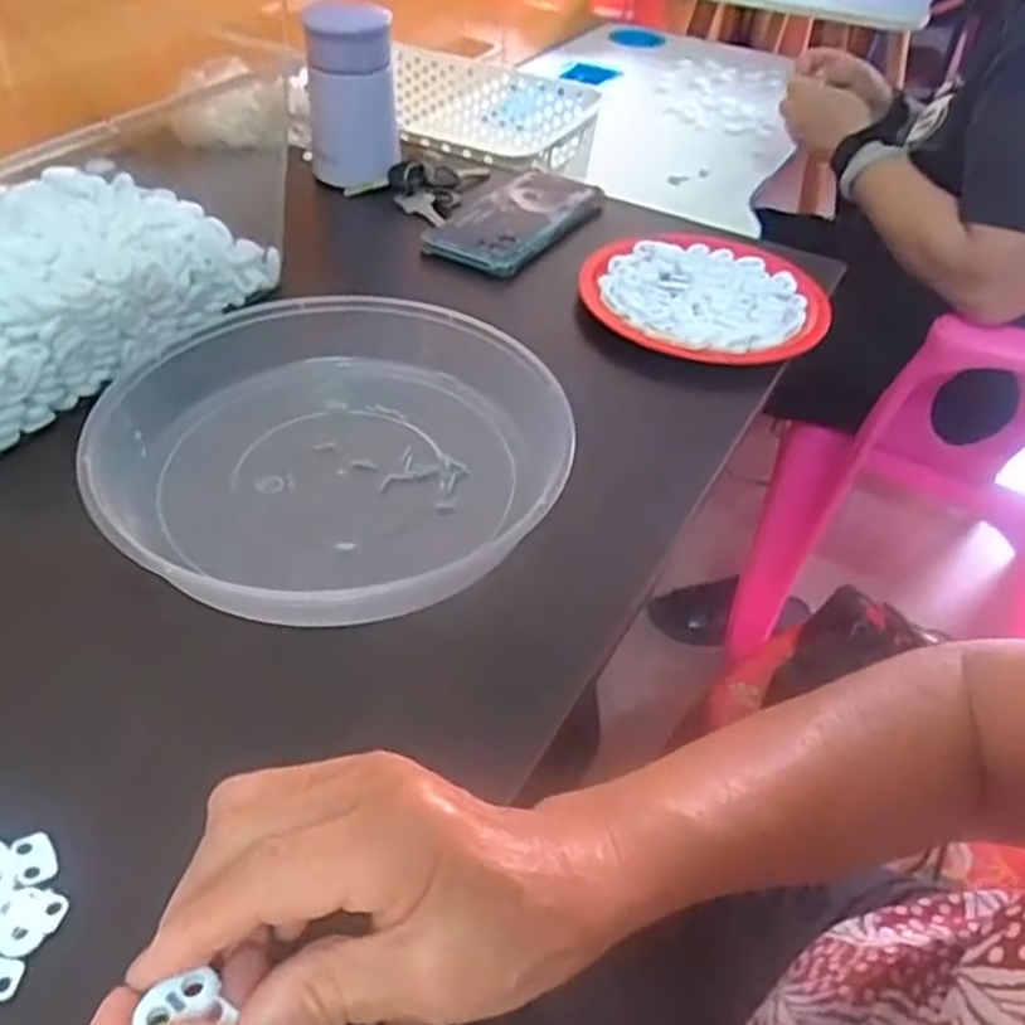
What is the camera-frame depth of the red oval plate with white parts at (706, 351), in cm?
60.5
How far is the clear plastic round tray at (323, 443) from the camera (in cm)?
45.4
